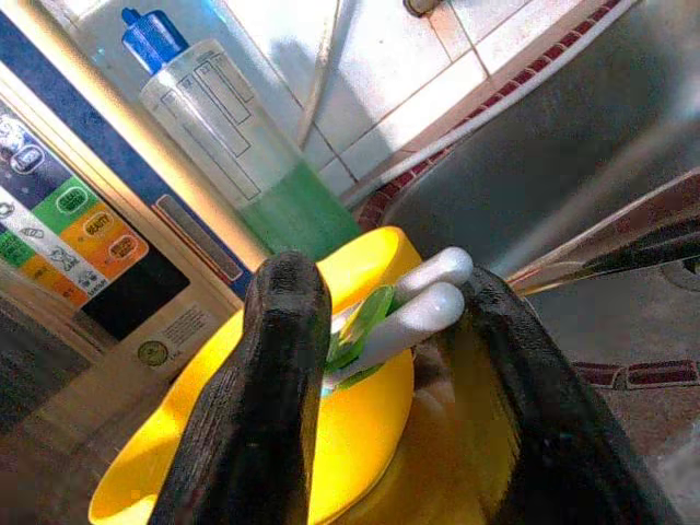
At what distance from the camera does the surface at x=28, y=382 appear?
Approximately 27.3 cm.
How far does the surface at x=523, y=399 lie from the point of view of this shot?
Approximately 6.0 cm.
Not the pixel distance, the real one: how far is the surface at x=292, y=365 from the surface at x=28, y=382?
Approximately 29.2 cm.
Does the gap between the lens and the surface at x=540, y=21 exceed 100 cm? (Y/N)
N.
